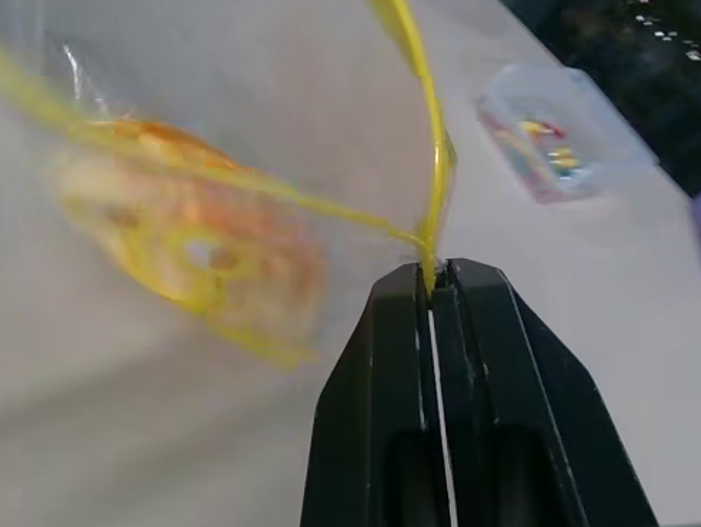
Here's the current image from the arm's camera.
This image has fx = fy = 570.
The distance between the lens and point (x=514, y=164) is 38 centimetres.
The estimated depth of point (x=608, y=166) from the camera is 43 centimetres.
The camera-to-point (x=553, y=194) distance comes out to 37 centimetres.
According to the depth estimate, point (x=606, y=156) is 45 centimetres from the camera.
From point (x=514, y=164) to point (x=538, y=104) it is 9 centimetres.
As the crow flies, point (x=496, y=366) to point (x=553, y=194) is 33 centimetres.
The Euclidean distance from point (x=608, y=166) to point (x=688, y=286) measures 11 centimetres.
